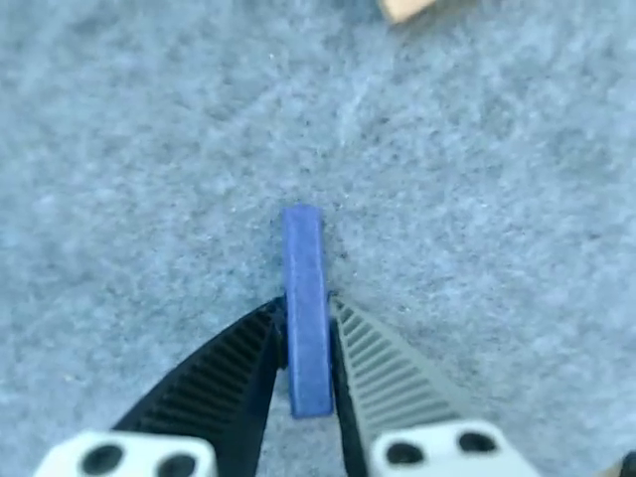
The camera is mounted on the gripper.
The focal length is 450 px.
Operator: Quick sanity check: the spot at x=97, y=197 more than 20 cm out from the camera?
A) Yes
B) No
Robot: B
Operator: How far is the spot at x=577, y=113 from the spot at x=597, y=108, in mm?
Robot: 4 mm
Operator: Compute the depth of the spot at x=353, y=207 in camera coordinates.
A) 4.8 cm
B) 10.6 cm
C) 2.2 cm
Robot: B
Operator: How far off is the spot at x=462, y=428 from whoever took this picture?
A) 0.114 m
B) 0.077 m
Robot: B
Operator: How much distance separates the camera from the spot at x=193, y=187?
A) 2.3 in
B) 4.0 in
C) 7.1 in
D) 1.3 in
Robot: B
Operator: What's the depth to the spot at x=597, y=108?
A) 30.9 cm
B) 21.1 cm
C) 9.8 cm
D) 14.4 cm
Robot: C
